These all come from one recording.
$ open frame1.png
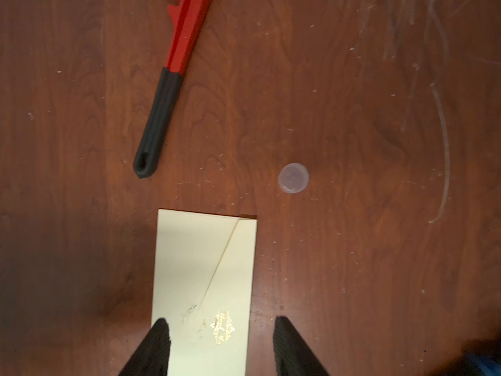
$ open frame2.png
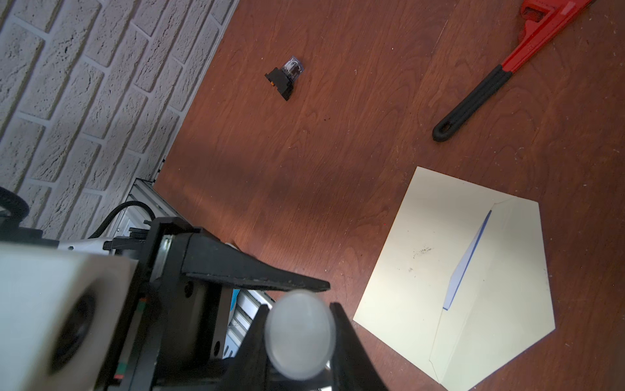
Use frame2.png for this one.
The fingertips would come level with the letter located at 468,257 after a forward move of 137 millimeters.
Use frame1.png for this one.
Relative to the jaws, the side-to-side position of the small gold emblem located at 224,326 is 5 millimeters right.
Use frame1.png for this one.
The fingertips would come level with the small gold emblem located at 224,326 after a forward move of 100 millimeters.
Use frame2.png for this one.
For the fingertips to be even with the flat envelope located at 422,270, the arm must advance 144 millimeters.
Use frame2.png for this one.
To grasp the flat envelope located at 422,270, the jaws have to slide right.
